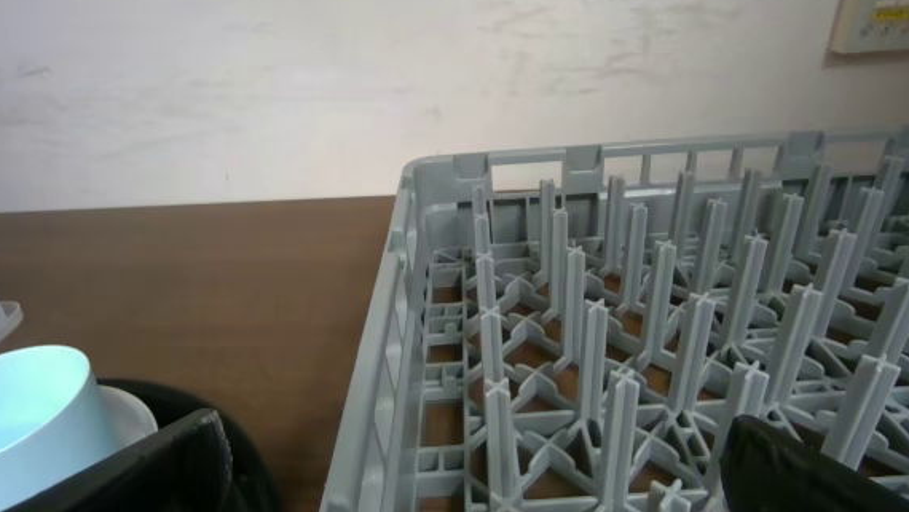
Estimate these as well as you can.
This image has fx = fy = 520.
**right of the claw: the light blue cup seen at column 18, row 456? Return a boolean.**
false

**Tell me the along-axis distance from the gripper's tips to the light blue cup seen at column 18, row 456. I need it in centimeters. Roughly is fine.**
8

